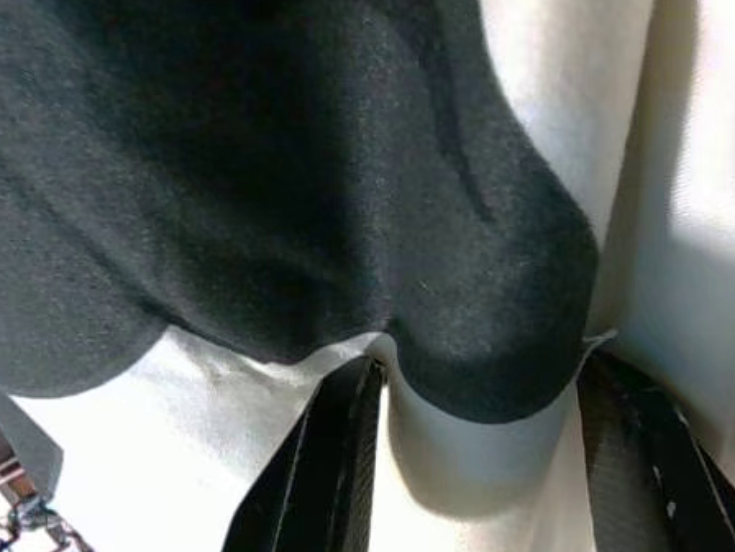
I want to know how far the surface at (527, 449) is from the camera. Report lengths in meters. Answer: about 0.092 meters
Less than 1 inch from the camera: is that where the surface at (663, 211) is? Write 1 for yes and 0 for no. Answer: 0
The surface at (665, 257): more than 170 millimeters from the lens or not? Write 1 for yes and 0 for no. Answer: 0
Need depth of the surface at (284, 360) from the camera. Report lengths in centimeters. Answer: about 9.9 centimeters
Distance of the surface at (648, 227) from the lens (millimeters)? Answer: about 77 millimeters
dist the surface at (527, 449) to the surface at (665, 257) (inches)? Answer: about 1.3 inches
